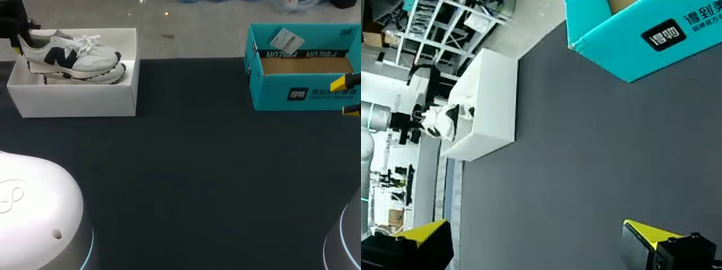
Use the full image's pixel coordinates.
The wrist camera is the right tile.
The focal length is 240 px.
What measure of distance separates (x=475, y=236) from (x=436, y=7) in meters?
3.361

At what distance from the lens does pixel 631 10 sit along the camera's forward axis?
0.256m

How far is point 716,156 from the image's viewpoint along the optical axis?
0.891 ft

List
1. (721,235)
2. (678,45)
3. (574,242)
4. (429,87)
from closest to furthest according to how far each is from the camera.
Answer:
1. (721,235)
2. (678,45)
3. (574,242)
4. (429,87)

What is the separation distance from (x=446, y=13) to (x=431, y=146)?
2833mm

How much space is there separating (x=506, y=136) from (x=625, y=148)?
1.304ft

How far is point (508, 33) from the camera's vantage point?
10.197 ft

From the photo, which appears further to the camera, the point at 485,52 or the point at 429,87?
the point at 429,87

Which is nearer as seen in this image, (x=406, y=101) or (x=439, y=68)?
(x=406, y=101)

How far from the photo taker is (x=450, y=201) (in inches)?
48.50

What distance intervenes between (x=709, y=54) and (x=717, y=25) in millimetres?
61

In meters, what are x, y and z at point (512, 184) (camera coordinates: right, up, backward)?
(-0.087, -0.148, -0.694)

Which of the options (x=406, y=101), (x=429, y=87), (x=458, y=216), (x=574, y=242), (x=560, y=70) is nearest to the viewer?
(x=574, y=242)

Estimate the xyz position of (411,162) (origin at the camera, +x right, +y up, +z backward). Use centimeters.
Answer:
(-218.7, -45.2, -355.7)

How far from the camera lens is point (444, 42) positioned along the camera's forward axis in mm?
3752

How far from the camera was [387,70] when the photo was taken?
13.121ft

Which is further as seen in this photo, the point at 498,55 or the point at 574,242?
the point at 498,55

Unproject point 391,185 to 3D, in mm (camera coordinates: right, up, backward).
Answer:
(-1198, -407, -1607)

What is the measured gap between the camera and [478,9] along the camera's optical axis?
3.060 m

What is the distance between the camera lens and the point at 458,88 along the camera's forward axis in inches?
37.63

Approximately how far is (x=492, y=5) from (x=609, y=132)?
3368mm

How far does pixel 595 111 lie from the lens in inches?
19.15

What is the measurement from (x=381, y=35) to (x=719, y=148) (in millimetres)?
5025
